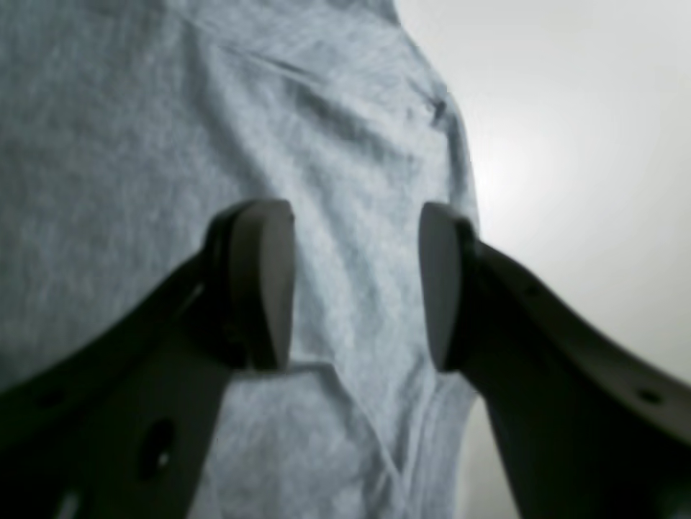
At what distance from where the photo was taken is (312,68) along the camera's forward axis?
0.238 m

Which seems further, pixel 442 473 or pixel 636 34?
pixel 636 34

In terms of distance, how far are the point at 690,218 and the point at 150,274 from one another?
1.522ft

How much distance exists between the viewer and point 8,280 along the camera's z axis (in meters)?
0.173

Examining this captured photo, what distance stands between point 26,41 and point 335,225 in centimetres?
17.1

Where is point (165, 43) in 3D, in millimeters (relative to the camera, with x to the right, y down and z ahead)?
(-94, -113, 209)

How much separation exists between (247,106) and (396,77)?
102mm

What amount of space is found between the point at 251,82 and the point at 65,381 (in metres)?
0.202

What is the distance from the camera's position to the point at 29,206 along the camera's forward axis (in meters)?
0.179

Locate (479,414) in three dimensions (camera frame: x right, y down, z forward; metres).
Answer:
(0.088, 0.102, 0.256)

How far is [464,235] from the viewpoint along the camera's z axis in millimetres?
89

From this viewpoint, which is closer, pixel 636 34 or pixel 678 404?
pixel 678 404

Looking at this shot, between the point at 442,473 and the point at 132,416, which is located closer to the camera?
the point at 132,416

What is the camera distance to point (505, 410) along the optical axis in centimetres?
7.9

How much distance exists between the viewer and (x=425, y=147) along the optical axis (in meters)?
0.260

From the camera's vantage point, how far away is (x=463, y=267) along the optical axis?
0.285ft

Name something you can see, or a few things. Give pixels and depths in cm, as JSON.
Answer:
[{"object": "T-shirt", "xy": [109, 145], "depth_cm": 19.4}]

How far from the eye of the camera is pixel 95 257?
0.186m
